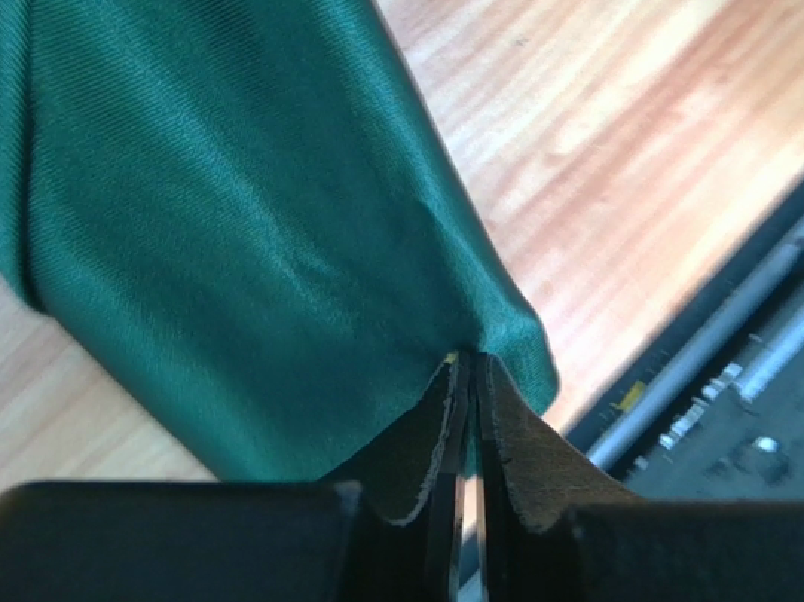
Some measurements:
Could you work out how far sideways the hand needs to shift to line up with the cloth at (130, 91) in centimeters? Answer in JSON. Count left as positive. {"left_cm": 6.5}
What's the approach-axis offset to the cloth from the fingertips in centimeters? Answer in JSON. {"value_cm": 2.5}
